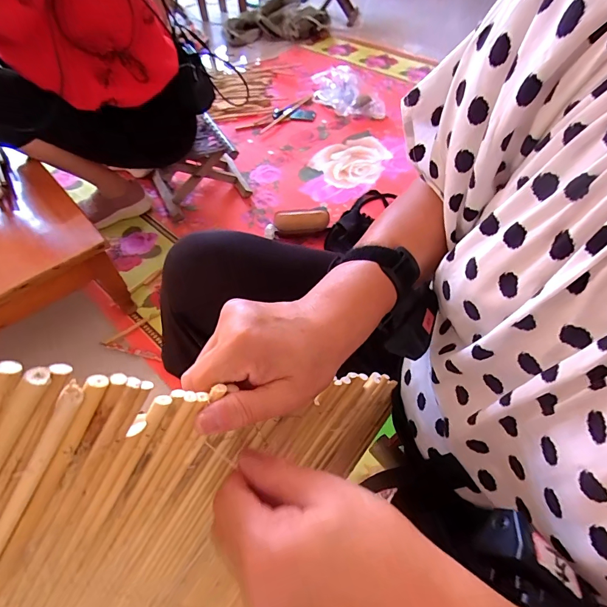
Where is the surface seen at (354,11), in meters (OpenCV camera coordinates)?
(0.274, -1.578, 2.009)

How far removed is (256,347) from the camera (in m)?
0.21

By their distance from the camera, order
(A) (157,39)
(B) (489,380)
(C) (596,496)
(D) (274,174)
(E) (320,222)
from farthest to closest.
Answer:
1. (D) (274,174)
2. (E) (320,222)
3. (A) (157,39)
4. (B) (489,380)
5. (C) (596,496)

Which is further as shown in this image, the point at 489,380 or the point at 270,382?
the point at 489,380

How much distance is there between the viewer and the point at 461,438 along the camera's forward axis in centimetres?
29.7

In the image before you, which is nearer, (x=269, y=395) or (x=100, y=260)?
(x=269, y=395)

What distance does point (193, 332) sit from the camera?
386 millimetres

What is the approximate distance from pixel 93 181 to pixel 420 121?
3.178ft

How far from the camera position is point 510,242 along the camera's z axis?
0.23 m

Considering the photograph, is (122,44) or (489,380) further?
(122,44)

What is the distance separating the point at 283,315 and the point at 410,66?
6.032 feet

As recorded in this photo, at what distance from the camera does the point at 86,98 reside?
2.531 ft

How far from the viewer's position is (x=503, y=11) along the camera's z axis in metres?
0.24

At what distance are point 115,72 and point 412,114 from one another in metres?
0.71

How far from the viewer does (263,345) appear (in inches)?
8.46

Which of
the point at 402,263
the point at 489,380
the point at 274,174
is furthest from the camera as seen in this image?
the point at 274,174

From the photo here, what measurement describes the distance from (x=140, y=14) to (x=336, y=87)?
32.19 inches

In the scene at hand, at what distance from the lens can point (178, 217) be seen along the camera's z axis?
107.4 cm

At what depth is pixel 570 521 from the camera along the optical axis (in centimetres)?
21.9

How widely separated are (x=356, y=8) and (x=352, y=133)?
119.6cm

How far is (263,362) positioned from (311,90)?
1.55m

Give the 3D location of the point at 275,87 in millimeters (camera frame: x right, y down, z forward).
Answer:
(-115, -875, 1510)

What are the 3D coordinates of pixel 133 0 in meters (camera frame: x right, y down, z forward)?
(-0.331, -0.591, 0.726)
